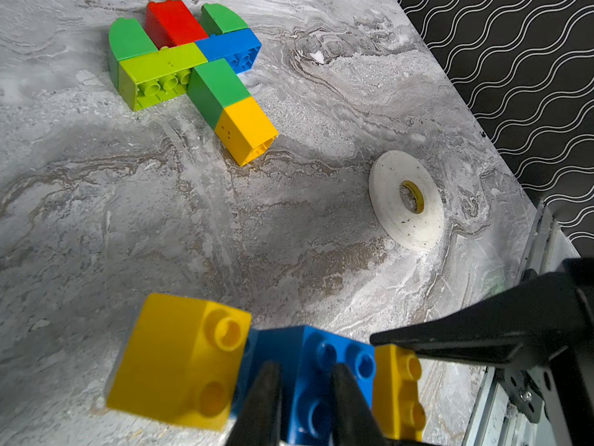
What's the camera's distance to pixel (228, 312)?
99 mm
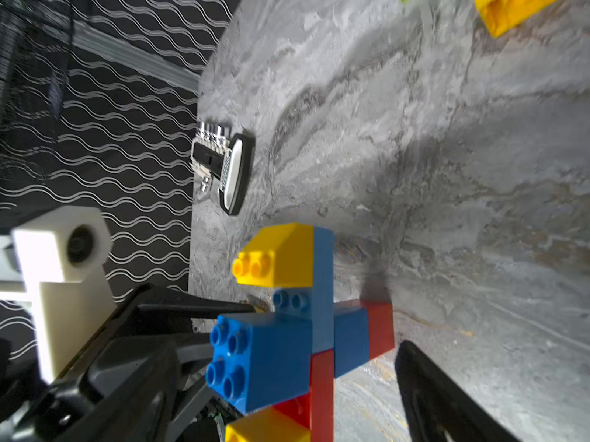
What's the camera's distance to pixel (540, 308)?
136 mm
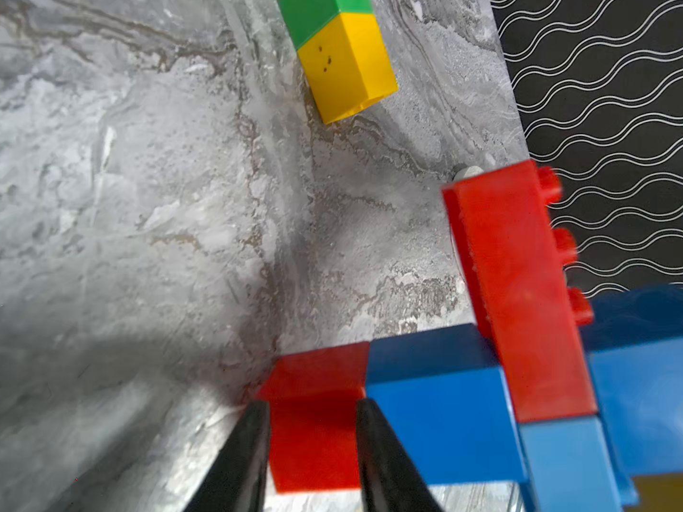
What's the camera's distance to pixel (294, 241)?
148 mm
